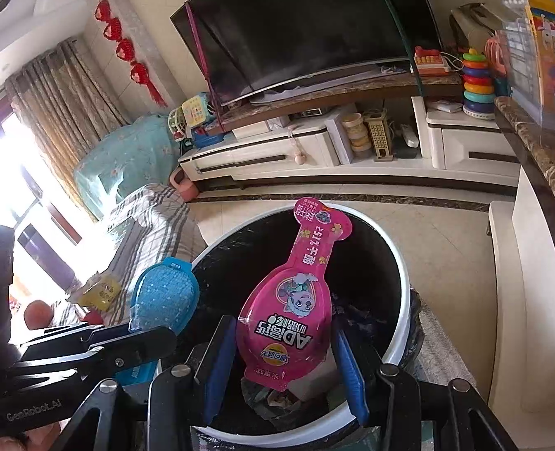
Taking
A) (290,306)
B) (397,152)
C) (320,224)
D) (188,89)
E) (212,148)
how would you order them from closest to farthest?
(290,306), (320,224), (397,152), (212,148), (188,89)

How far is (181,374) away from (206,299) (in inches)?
6.92

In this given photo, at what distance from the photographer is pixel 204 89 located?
159.0cm

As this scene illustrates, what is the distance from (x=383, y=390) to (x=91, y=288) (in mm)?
369

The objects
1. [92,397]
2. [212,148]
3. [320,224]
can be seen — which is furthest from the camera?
[212,148]

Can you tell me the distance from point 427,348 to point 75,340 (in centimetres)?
45.7

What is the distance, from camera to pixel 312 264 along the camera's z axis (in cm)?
12.5

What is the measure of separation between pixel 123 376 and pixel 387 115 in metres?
1.156

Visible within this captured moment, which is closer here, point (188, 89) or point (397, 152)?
point (397, 152)

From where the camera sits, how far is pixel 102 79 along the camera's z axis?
1830mm

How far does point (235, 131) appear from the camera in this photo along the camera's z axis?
1287mm

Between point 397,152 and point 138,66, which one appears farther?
point 138,66

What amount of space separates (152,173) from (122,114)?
1.226m

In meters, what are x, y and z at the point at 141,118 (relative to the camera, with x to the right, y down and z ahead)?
(-1.201, -0.987, 1.893)

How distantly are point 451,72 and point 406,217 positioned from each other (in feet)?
1.907

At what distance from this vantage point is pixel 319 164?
1115 millimetres

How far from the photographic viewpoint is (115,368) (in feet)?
0.285

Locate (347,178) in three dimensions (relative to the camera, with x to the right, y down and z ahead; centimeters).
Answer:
(31.0, -21.7, 110.0)

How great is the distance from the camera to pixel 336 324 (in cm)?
10.1

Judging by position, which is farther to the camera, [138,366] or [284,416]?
[284,416]

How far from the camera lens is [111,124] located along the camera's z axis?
2.069 meters

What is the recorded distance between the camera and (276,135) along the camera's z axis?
1.141 metres

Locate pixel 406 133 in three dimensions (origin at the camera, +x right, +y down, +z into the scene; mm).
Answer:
(554, -417, 959)
